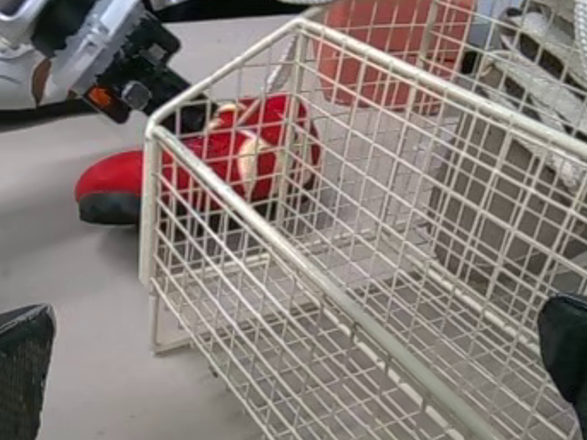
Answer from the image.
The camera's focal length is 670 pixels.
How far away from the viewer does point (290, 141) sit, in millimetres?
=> That's 279 mm.
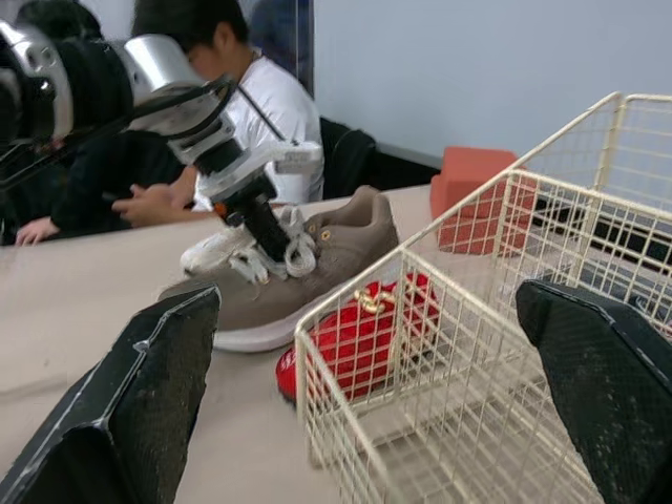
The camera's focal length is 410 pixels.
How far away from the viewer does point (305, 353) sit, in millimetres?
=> That's 215 mm.
